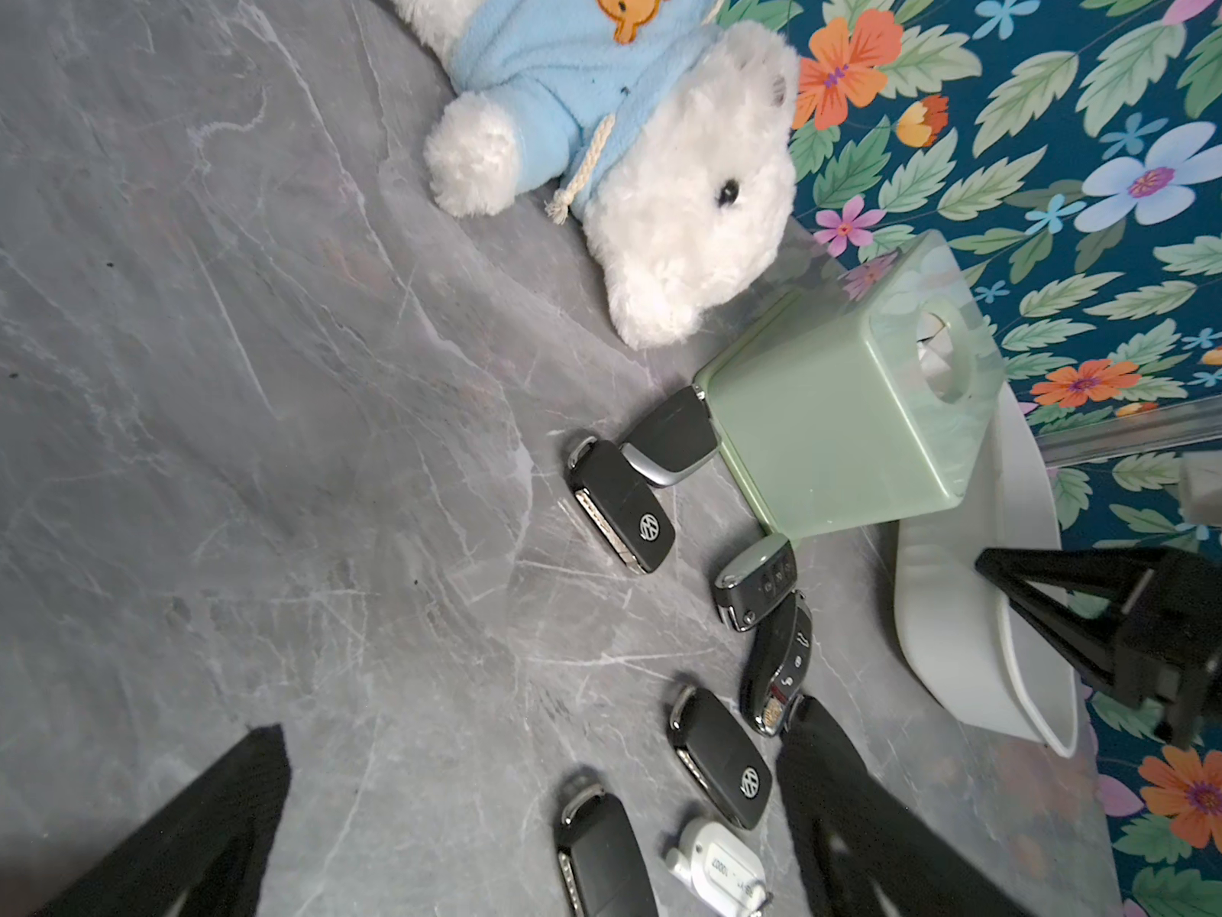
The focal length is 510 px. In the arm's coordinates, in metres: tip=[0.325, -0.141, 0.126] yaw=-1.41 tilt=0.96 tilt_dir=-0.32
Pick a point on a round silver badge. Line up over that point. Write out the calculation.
Round silver badge: pixel (750, 783)
Spot straight below the gripper: (373, 707)
Error right in the picture ≈ 0.181 m
Error up in the picture ≈ -0.039 m
Picture right, in the arm's axes = (cos(yaw), sin(yaw)) = (cos(-1.41), sin(-1.41)) = (0.160, -0.987)
Picture up, in the arm's axes = (-sin(yaw), cos(yaw)) = (0.987, 0.160)
Move = error right × picture right + error up × picture up = 0.181 × (0.160, -0.987) + (-0.039) × (0.987, 0.160) = (-0.010, -0.185) m
Goal = tip + move = (0.325, -0.141) + (-0.010, -0.185) = (0.315, -0.326) m
Distance to move = √((-0.010)² + (-0.185)²) = 0.185 m
Lined up before the move (within 0.02 m)? 0.185 ≥ 0.02, so no
